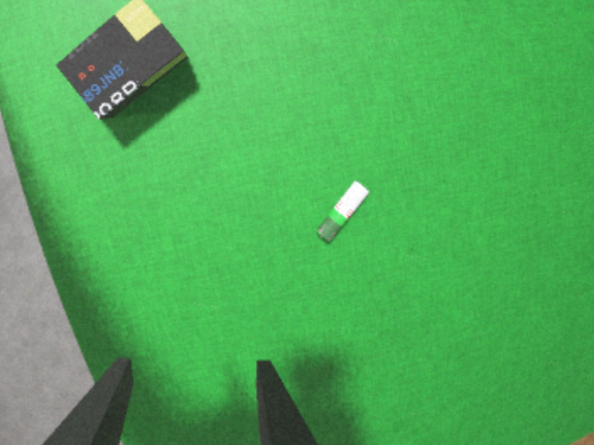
Check whether the distance from the camera to the box at (122, 59) is below 40 centimetres. yes
Check whether the distance from the camera to the battery at (341, 211) is below 20 centimetres. no
Check whether the distance from the camera to pixel (167, 332) is below 60 centimetres. yes
Check whether the distance from the camera to pixel (439, 395) is below 60 centimetres. yes
Check whether the distance from the camera to pixel (16, 260) is below 56 centimetres. no
